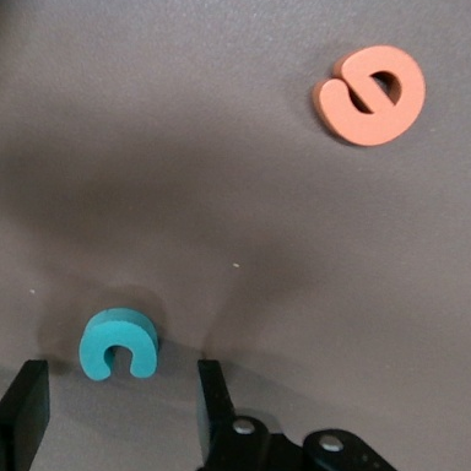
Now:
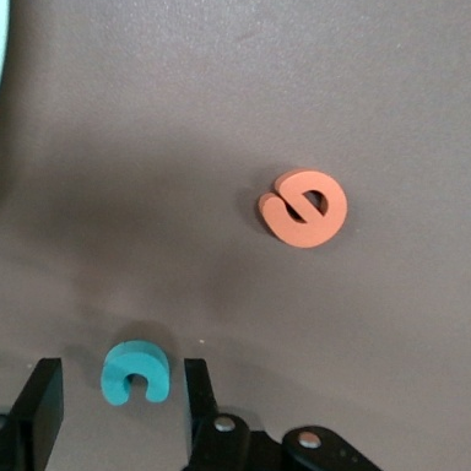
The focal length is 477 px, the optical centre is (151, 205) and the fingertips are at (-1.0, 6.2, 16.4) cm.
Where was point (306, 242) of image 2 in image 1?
[371, 138]
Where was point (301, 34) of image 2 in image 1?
out of view
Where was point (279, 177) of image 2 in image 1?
[340, 57]
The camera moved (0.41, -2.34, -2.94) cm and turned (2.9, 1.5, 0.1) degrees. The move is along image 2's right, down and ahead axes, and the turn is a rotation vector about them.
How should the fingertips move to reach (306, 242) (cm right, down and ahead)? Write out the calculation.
In image 1: (371, 138)
Lens distortion: small
Corrected for the turn = (371, 138) rotated by (-2.9, -1.5, -0.1) degrees = (355, 163)
Shift in y = 163 - 242 = -79 px
Pixels from centre = 163 - 205 = -42 px
Depth = (focal length × move down - pixels from centre × move ahead) / shift = (477 × (-2.34) - (-42) × (-2.94)) / (-79) = (-1116.18 - 123.48) / (-79) = -1239.66 / (-79) = 15.7 cm
Right of the camera = (x - centre x) × depth / focal length = (306 - 151) × 15.7 / 477 = 5.1 cm
Down from the camera = (y - centre y) × depth / focal length = (242 - 205) × 15.7 / 477 = 1.2 cm
From the fingertips = (right, down, depth) - fingertips = (5.1, 1.2, 15.7) - (-1.0, 6.2, 16.4) = (6.1, -5.0, -0.7) cm
Between the fingers? no
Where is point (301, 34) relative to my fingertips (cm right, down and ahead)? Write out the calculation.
In image 1: out of view, so can't triangulate
Depth ≈ 14.7 cm
Right of the camera = (x - centre x) × depth / focal length = (301 - 151) × 14.7 / 477 = 4.6 cm
Down from the camera = (y - centre y) × depth / focal length = (34 - 205) × 14.7 / 477 = -5.3 cm
From the fingertips = (right, down, depth) - fingertips = (4.6, -5.3, 14.7) - (-1.0, 6.2, 16.4) = (5.6, -11.5, -1.7) cm
Between the fingers? no
